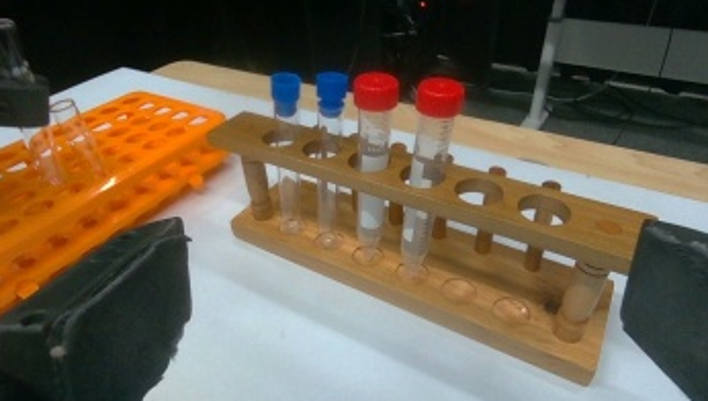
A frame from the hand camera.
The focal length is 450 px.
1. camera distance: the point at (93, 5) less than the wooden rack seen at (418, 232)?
No.
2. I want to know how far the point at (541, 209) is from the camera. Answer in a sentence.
From the viewpoint of this photo, the point at (541, 209) is 8.3 inches away.
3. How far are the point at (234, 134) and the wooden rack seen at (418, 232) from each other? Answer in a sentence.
The Euclidean distance from the point at (234, 134) to the wooden rack seen at (418, 232) measures 4.9 inches.
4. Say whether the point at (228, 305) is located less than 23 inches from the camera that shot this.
Yes.
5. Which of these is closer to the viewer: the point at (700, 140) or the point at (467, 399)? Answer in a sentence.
From the camera's viewpoint, the closer of the point at (700, 140) and the point at (467, 399) is the point at (467, 399).
